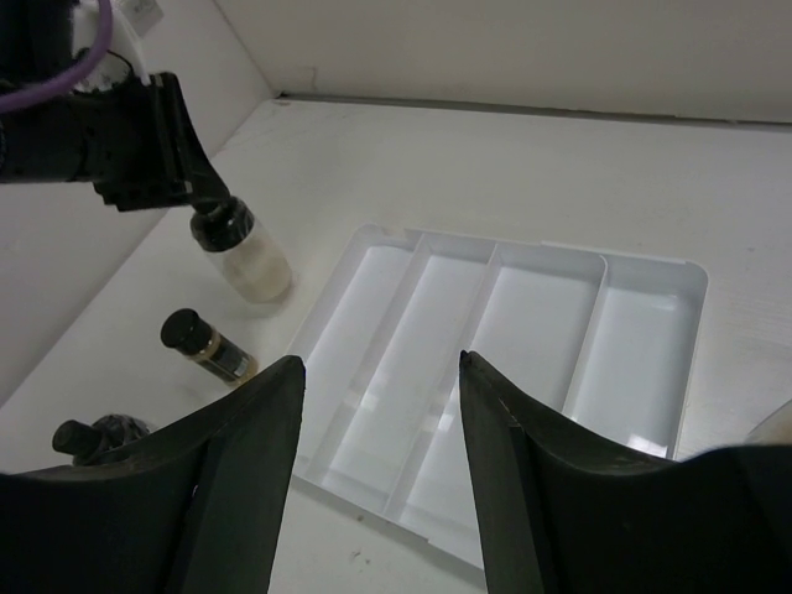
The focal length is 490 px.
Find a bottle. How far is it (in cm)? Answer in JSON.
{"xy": [227, 229], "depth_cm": 46.2}
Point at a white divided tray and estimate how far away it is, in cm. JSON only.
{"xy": [592, 331], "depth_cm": 41.2}
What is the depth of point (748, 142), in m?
0.471
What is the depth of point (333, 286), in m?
0.536
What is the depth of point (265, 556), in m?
0.104
